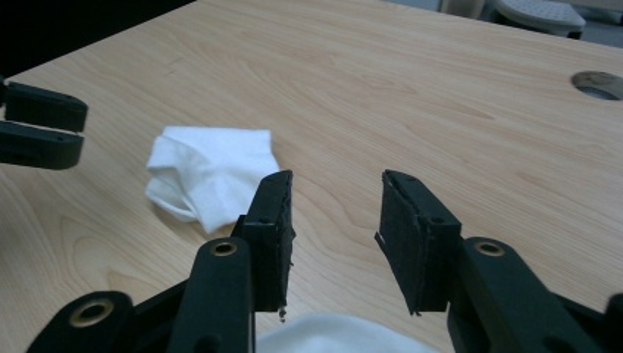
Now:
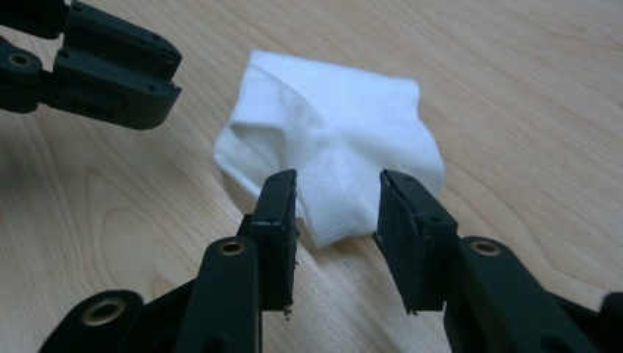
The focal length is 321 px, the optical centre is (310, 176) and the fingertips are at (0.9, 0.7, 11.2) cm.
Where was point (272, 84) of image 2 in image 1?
[171, 143]
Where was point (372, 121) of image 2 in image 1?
[241, 157]
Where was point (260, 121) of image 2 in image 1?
[163, 164]
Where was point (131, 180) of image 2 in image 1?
[90, 218]
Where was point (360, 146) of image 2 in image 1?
[234, 173]
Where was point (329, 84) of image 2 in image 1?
[214, 139]
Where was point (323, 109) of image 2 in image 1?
[210, 154]
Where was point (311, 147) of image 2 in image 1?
[199, 176]
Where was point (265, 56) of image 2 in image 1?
[172, 129]
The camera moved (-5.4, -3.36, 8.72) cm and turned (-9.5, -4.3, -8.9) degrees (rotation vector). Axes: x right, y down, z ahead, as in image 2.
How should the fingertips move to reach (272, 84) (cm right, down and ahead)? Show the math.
In image 1: (171, 143)
Lens distortion: small
Corrected for the turn = (171, 143) rotated by (9.5, 4.3, 8.9) degrees = (205, 70)
Parallax in x = 205 - 272 = -67 px
Pixels from centre = 205 - 310 = -105 px
Depth = (focal length * move right - pixels from centre * move ahead) / parallax = (321 * (-5.4) - (-105) * 8.72) / (-67) = (-1733.4 - (-915.6)) / (-67) = -817.8 / (-67) = 12.2 cm
Right of the camera = (x - centre x) * depth / focal length = (272 - 310) * 12.2 / 321 = -1.4 cm
Down from the camera = (y - centre y) * depth / focal length = (84 - 176) * 12.2 / 321 = -3.5 cm
Offset = (right, down, depth) - fingertips = (-1.4, -3.5, 12.2) - (0.9, 0.7, 11.2) = (-2.3, -4.2, 1.0) cm
Between the fingers? no
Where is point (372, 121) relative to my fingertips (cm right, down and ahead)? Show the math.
In image 1: (241, 157)
Lens distortion: small
Corrected for the turn = (241, 157) rotated by (9.5, 4.3, 8.9) degrees = (272, 95)
Parallax in x = 272 - 372 = -100 px
Pixels from centre = 272 - 310 = -38 px
Depth = (focal length * move right - pixels from centre * move ahead) / parallax = (321 * (-5.4) - (-38) * 8.72) / (-100) = (-1733.4 - (-331.36)) / (-100) = -1402.04 / (-100) = 14.0 cm
Right of the camera = (x - centre x) * depth / focal length = (372 - 310) * 14.0 / 321 = 2.7 cm
Down from the camera = (y - centre y) * depth / focal length = (121 - 176) * 14.0 / 321 = -2.4 cm
Offset = (right, down, depth) - fingertips = (2.7, -2.4, 14.0) - (0.9, 0.7, 11.2) = (1.8, -3.1, 2.8) cm
Between the fingers? no
